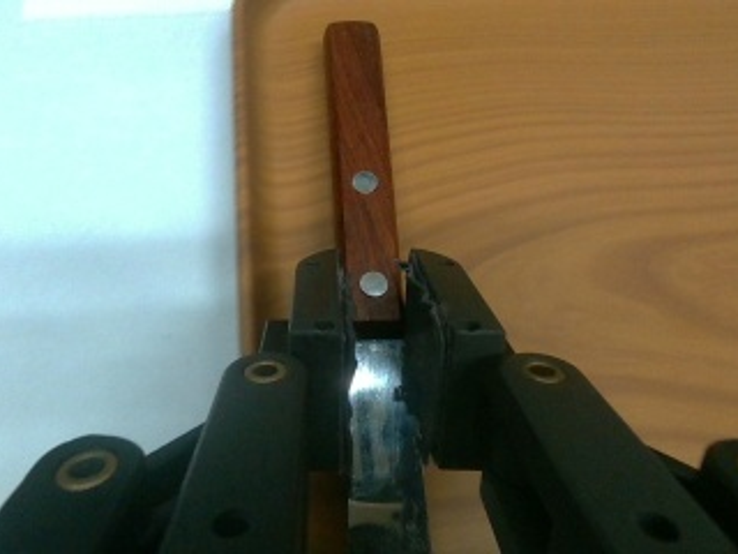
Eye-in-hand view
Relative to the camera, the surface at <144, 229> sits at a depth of 0.12 m.
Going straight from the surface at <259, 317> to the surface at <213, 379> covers 0.02 m.
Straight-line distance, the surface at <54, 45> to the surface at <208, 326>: 0.11 m.
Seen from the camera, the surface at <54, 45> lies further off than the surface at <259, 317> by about 0.03 m.
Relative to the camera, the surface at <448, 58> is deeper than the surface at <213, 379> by 0.05 m.
